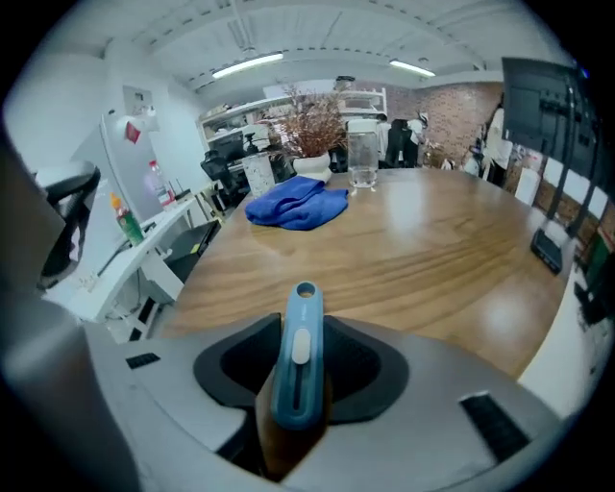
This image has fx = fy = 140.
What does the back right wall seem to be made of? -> It seems to be made of brick.
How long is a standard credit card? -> A standard credit card is about 8.6 centimetres long.
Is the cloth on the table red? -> No, it's blue.
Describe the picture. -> A gripper holds a blue utility knife in front of a wooden table with a crumpled cloth, a vase of dried flowers and a clear container, in a workshop-like room.
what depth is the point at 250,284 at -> Approx. 158 mm.
